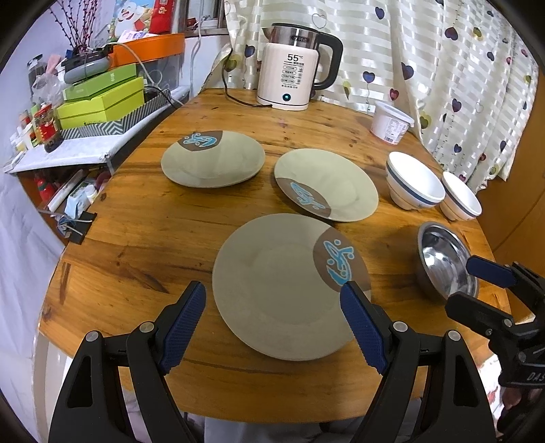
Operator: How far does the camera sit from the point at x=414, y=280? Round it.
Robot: Roughly 8 inches.
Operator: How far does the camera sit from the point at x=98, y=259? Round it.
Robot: Roughly 7 inches.
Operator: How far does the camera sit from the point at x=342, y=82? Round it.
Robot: Roughly 22 inches.
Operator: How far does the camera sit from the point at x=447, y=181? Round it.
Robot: Roughly 11 inches.
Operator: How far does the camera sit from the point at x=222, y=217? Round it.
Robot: Roughly 9 inches.
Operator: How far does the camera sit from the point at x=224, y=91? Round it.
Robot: Roughly 21 inches.
